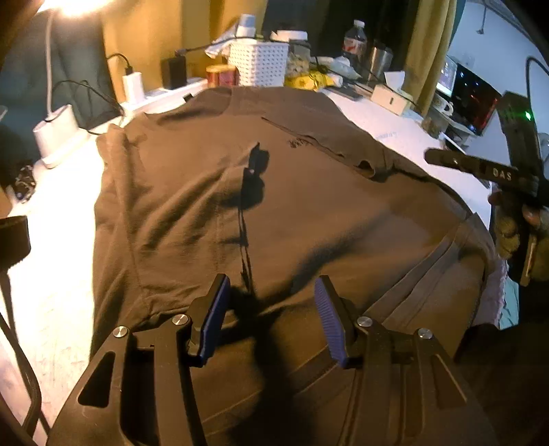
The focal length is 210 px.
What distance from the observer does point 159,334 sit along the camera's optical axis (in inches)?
2.39

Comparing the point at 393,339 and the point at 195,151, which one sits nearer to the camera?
the point at 393,339

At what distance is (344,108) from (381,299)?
36.5 cm

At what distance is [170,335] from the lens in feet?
0.201

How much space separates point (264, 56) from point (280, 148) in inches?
8.46

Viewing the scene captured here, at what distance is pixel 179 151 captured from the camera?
21.6 cm

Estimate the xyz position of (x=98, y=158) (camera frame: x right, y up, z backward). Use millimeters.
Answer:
(-240, 94, -205)

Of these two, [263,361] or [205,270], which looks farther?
[205,270]

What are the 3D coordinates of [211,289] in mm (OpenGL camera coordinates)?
(-29, -29, -93)

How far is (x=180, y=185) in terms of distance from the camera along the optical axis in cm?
18.4

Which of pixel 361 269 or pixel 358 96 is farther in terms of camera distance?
pixel 358 96

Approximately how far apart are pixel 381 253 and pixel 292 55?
15.99 inches

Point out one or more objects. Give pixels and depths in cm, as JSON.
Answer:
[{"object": "dark brown T-shirt", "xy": [274, 206], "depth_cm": 18.4}]

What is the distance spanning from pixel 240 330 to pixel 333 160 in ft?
0.687

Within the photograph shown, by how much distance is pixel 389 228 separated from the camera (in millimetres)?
183

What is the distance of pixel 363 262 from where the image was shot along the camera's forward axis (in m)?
0.158

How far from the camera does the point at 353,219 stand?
18.2 cm

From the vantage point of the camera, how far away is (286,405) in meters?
0.092
